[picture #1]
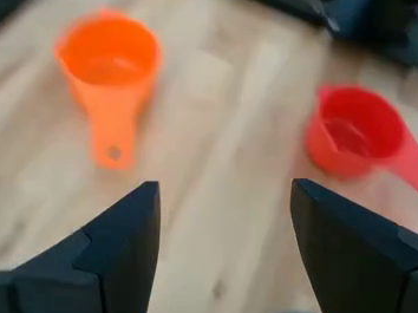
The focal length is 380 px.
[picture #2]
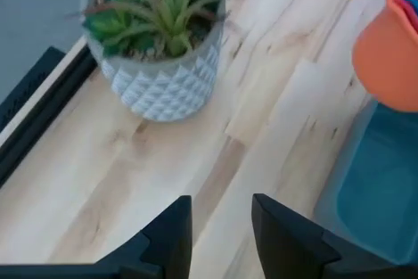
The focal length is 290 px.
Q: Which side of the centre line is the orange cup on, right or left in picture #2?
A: Right.
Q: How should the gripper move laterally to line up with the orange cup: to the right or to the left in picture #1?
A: Left.
